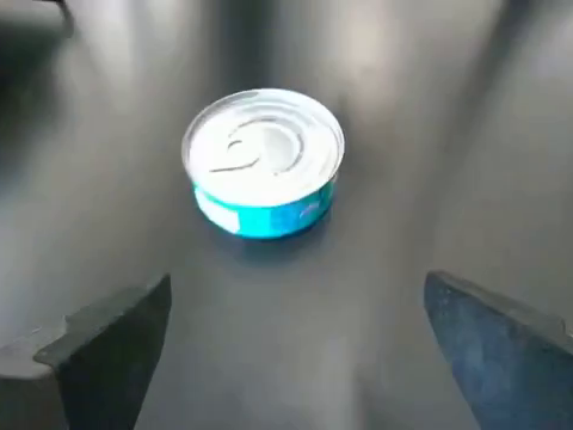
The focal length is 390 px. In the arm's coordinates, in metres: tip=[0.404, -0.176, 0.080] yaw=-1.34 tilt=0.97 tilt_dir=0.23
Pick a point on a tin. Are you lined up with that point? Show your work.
Tin: at (257, 207)
Spot straight below the gripper: (286, 361)
Gap right in the image ≈ -0.014 m
Gap up in the image ≈ 0.064 m
Image right, in the arm's axes = (cos(yaw), sin(yaw)) = (cos(-1.34), sin(-1.34)) = (0.229, -0.973)
Image up, in the arm's axes = (-sin(yaw), cos(yaw)) = (0.973, 0.229)
Move = gap right × image right + gap up × image up = -0.014 × (0.229, -0.973) + 0.064 × (0.973, 0.229) = (0.059, 0.028) m
Goal = tip + move = (0.404, -0.176) + (0.059, 0.028) = (0.463, -0.148) m
Length of the move = √(0.059² + 0.028²) = 0.065 m
Lined up (within 0.02 m)? 0.065 ≥ 0.02, so no
